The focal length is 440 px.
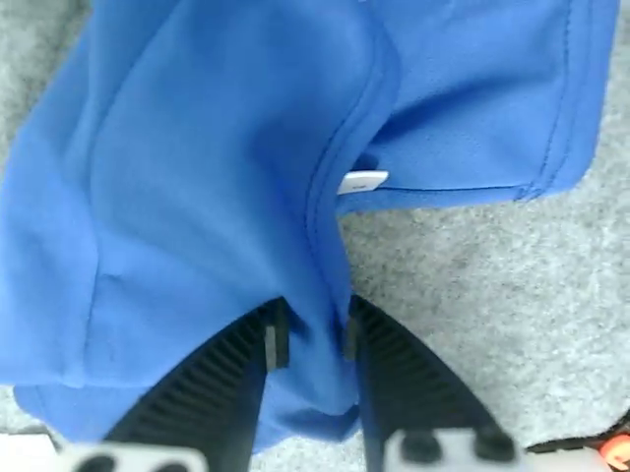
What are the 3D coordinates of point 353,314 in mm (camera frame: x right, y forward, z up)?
(11, 123, -22)

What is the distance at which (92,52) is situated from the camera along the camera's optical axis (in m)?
0.110

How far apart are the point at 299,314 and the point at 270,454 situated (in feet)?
0.388

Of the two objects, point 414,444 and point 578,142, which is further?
point 578,142

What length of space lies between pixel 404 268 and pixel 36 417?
6.15 inches

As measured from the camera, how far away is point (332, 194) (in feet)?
0.418

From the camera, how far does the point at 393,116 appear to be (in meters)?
0.125

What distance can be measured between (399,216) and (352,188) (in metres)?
0.034

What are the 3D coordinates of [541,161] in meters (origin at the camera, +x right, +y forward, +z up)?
(0.069, 0.135, 0.023)

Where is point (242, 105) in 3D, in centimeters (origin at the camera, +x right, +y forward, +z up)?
(-1.8, 11.4, 3.3)

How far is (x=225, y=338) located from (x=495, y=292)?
0.116m

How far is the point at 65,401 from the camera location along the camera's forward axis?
0.168m

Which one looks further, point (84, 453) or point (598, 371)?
point (598, 371)

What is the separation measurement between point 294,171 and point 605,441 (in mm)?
224

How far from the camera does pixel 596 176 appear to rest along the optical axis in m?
0.156

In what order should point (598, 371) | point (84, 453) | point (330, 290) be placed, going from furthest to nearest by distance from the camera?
point (598, 371) → point (330, 290) → point (84, 453)

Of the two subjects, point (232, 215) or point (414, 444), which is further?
point (232, 215)

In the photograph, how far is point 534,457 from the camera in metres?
0.226

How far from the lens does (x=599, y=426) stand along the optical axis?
22.2 cm

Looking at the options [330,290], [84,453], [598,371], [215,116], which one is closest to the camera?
[84,453]

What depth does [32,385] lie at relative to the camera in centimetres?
16.3

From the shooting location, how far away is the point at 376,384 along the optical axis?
9.4 cm
